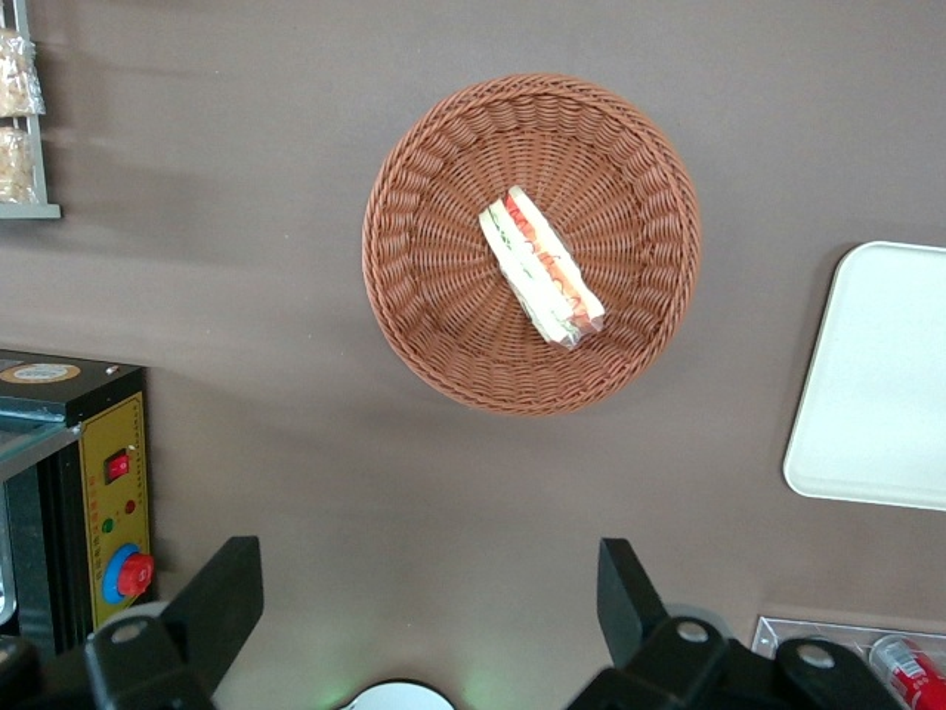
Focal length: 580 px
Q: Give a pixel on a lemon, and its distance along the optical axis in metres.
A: No lemon in view
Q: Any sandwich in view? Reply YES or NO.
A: YES
